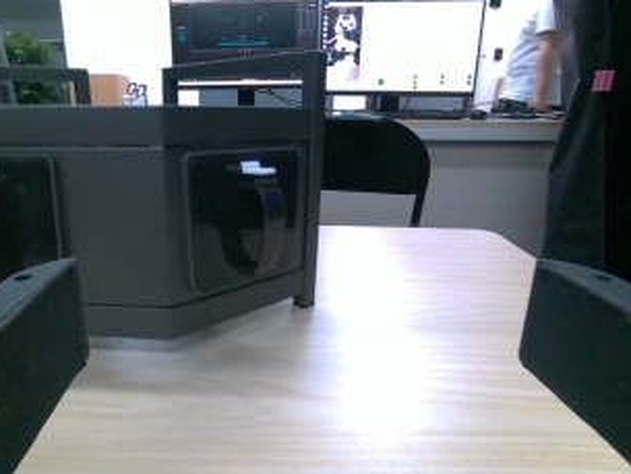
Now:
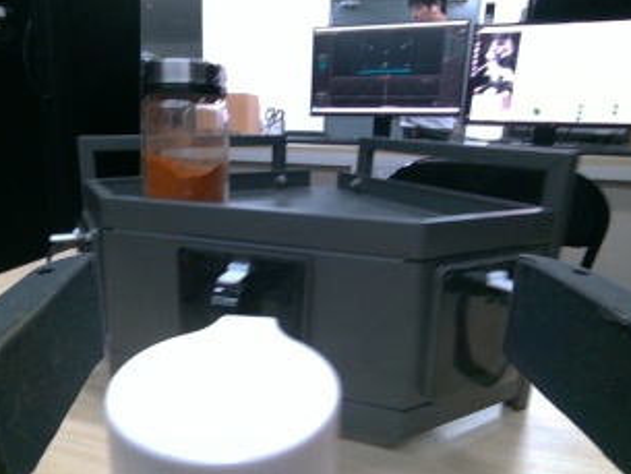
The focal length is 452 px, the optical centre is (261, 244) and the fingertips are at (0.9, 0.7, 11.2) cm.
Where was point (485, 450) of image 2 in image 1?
[266, 340]
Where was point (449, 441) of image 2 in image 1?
[232, 339]
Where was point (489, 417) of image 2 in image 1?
[277, 315]
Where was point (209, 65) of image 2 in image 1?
out of view
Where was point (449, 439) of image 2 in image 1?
[233, 337]
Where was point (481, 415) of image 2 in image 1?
[267, 313]
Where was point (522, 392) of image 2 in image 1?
[307, 287]
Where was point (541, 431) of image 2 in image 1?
[329, 319]
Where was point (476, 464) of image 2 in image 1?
[254, 352]
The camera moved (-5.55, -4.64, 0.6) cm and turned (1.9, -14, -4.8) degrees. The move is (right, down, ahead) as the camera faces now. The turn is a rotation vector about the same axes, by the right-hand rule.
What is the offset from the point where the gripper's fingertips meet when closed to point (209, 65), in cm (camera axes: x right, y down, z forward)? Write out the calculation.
In image 1: out of view, so can't triangulate
Depth ≈ 30.2 cm
Right of the camera = (x - centre x) · depth / focal length = (209 - 261) · 30.2 / 452 = -3.5 cm
Down from the camera = (y - centre y) · depth / focal length = (65 - 244) · 30.2 / 452 = -12.0 cm
From the fingertips = (right, down, depth) - fingertips = (-3.5, -12.0, 30.2) - (0.9, 0.7, 11.2) = (-4.4, -12.7, 19.0) cm
Would closing now pinch that exact spot? no
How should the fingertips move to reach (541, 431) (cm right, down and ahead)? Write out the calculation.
In image 1: (329, 319)
Lens distortion: small
With the camera's turn undone = (329, 319) rotated by (-1.9, 14, 4.8) degrees = (442, 351)
Parallax in x = 442 - 541 = -99 px
Pixels from centre = 442 - 261 = 181 px
Depth = (focal length · move right - pixels from centre · move ahead) / parallax = (452 · (-5.55) - 181 · 0.6) / (-99) = (-2508.6 - 108.6) / (-99) = -2617.2 / (-99) = 26.4 cm
Right of the camera ≈ 16.5 cm
Down from the camera ≈ 11.1 cm
From the fingertips = (right, down, depth) - fingertips = (16.5, 11.1, 26.4) - (0.9, 0.7, 11.2) = (15.6, 10.4, 15.2) cm
Would closing now pinch that exact spot? no
